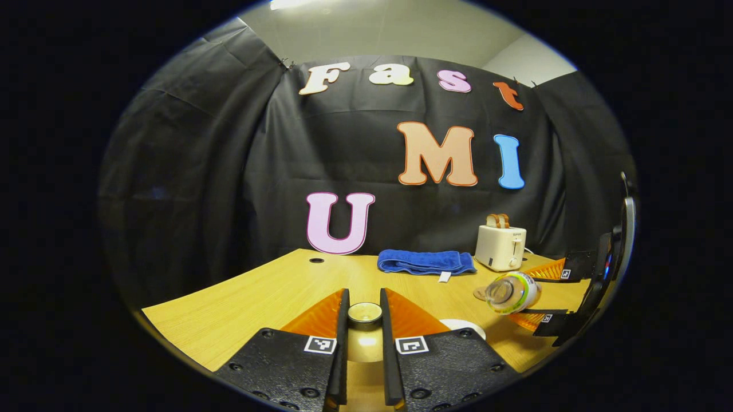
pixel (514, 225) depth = 59.1 cm
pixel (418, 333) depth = 7.7 cm
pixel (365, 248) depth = 72.9 cm
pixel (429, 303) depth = 31.4 cm
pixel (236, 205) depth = 63.0 cm
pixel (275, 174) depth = 73.8 cm
